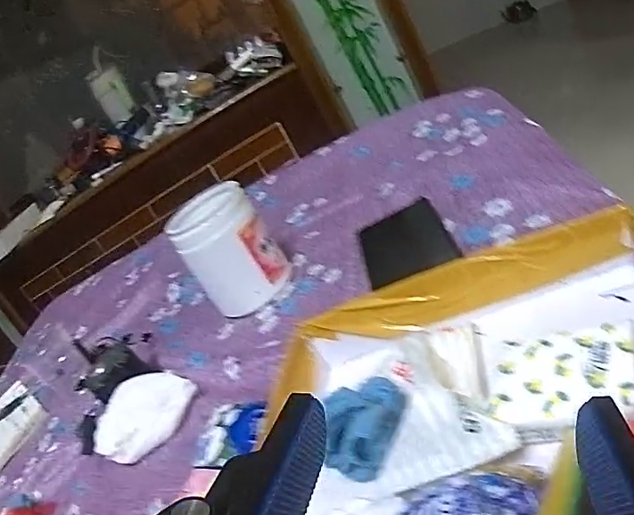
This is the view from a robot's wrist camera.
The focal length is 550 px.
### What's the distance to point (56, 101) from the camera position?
152.0 centimeters

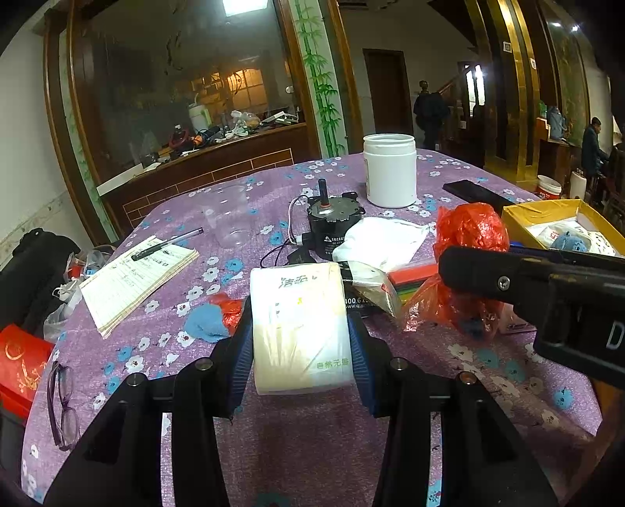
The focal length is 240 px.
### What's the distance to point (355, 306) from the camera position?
17.2 centimeters

